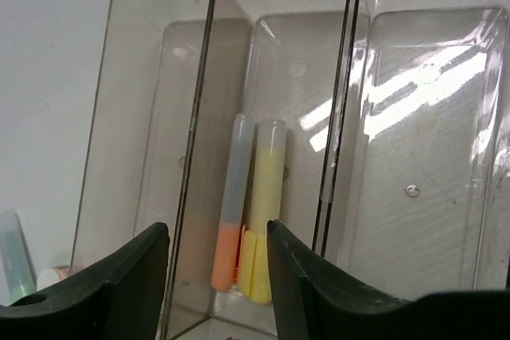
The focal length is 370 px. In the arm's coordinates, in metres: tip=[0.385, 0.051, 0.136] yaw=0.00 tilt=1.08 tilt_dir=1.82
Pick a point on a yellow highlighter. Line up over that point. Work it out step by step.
Yellow highlighter: at (264, 208)
Going straight down, the gripper lands at: (293, 231)
Offset right in the image ≈ -0.012 m
Offset up in the image ≈ 0.014 m
Image right, in the arm's axes = (cos(yaw), sin(yaw)) = (cos(0.00), sin(0.00)) = (1.000, 0.000)
Image up, in the arm's axes = (-sin(yaw), cos(yaw)) = (0.000, 1.000)
Move = offset right × image right + offset up × image up = -0.012 × (1.000, 0.000) + 0.014 × (0.000, 1.000) = (-0.012, 0.014) m
Target = tip + move = (0.385, 0.051) + (-0.012, 0.014) = (0.373, 0.065) m
Length of the move = √((-0.012)² + 0.014²) = 0.018 m
Lined up before moving (within 0.02 m)? 0.018 < 0.02, so yes
